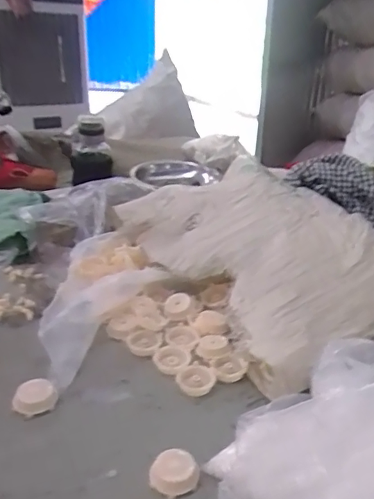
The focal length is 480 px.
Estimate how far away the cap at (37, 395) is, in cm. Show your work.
Endpoints: (12, 398), (58, 398)
Actual size ≈ 6.0 cm
Size in pixels = 58 - 12 = 46 px
Depth = focal length × actual size / size in pixels = 480 × 6.0 / 46 = 62.6 cm
